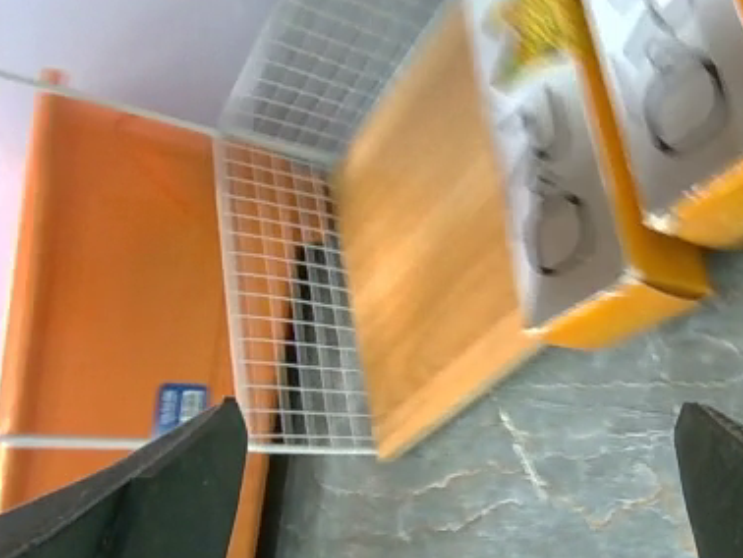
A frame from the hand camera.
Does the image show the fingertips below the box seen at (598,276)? Yes.
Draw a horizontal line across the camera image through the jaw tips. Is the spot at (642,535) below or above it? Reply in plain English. The spot at (642,535) appears below the jaw tips in the camera image.
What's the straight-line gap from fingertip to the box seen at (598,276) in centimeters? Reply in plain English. Distance from the claw tips to the box seen at (598,276) is estimated at 9.6 cm.
